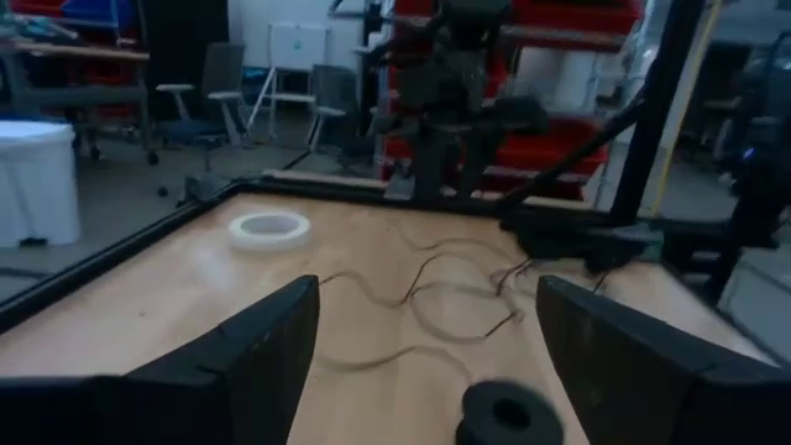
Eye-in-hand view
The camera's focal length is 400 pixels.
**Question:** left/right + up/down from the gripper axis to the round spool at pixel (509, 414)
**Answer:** Right: 6.4 cm, then down: 15.5 cm

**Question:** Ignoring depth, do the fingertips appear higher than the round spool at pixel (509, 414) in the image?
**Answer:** Yes

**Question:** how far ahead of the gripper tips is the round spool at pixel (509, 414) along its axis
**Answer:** 11.2 cm

